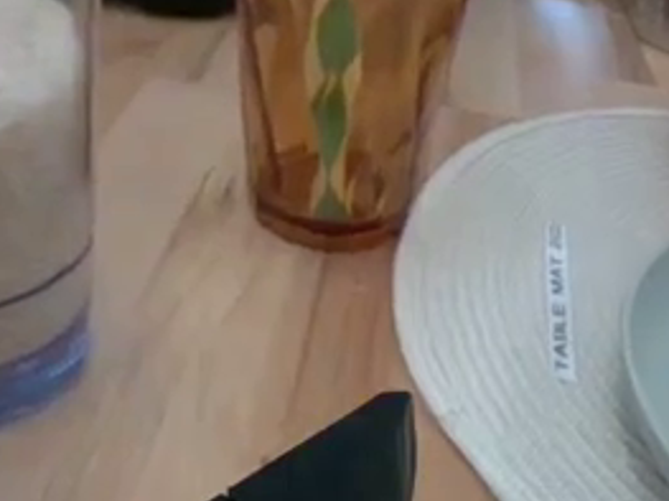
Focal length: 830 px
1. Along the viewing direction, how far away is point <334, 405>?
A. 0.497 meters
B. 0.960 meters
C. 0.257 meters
C
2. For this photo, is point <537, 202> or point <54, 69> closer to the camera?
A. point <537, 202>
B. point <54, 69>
B
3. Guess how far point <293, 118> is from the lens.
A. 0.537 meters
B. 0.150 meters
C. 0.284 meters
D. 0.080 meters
C
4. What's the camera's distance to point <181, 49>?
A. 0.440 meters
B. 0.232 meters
A
